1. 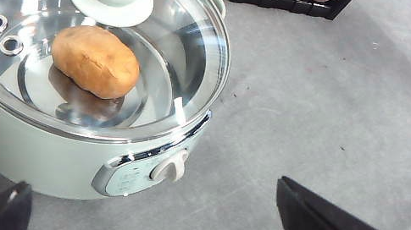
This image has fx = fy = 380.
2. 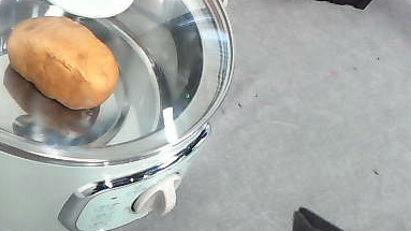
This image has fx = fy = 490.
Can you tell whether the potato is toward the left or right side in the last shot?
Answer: left
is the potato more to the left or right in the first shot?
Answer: left
